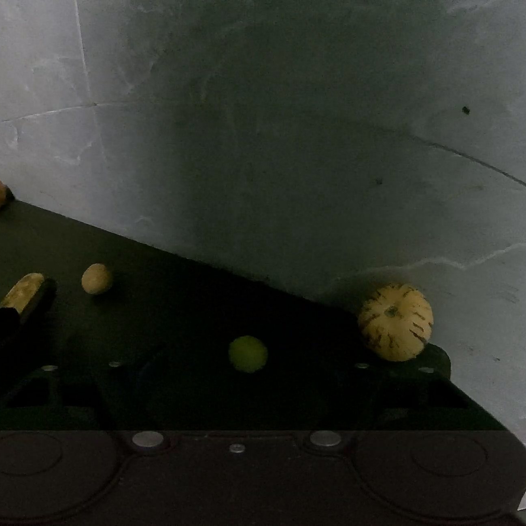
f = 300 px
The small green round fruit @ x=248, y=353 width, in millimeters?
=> About 25 millimeters.
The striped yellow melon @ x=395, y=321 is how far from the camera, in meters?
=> About 0.169 meters.
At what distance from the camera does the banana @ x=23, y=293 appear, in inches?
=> About 8.4 inches.
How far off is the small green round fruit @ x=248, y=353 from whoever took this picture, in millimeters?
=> About 185 millimeters.
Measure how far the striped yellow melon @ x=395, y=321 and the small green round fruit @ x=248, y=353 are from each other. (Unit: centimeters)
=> About 9.5 centimeters.
